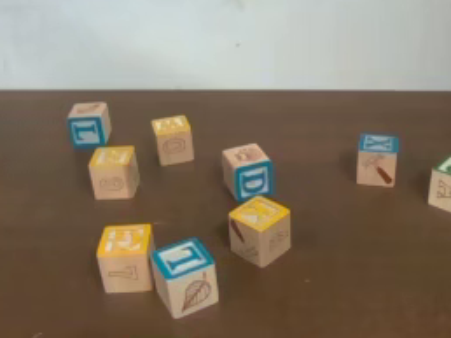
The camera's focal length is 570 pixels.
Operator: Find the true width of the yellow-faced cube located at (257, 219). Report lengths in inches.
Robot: Probably around 1.6 in.
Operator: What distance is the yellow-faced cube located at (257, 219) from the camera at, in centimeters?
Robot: Its depth is about 36.9 cm.
